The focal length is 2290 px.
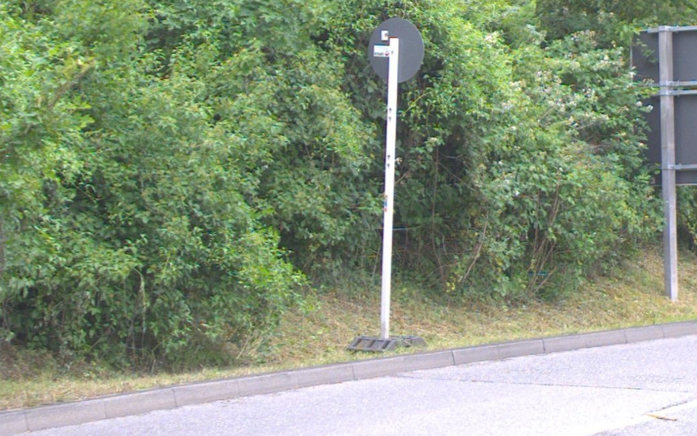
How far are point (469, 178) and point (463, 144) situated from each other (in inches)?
15.7

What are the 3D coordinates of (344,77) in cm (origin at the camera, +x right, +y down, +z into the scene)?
(-4, -134, 2209)

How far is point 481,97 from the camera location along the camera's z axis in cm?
2385

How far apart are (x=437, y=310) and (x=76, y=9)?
7.05 metres

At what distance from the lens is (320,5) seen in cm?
2089

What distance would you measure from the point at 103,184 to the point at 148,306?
3.40ft

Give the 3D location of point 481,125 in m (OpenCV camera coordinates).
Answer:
(1.39, -0.96, 23.88)

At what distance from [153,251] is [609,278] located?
1122 cm

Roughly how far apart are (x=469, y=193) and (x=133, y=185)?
738 cm

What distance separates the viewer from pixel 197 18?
2095cm

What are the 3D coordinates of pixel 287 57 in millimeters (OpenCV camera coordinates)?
(-589, -1546, 22320)

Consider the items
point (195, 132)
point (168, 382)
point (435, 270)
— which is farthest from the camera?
point (435, 270)

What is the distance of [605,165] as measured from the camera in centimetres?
2677

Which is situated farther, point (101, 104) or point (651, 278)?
point (651, 278)

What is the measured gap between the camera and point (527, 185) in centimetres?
2457

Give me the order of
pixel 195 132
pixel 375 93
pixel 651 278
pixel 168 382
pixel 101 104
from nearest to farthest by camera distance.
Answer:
pixel 101 104, pixel 168 382, pixel 195 132, pixel 375 93, pixel 651 278

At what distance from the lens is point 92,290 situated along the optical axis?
1824 cm

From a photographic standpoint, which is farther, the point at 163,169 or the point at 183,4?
the point at 183,4

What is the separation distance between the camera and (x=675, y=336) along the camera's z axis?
2487 cm

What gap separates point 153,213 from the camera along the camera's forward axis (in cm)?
1835

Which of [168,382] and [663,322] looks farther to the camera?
[663,322]

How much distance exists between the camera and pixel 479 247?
84.9 feet

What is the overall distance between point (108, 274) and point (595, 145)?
11.0m
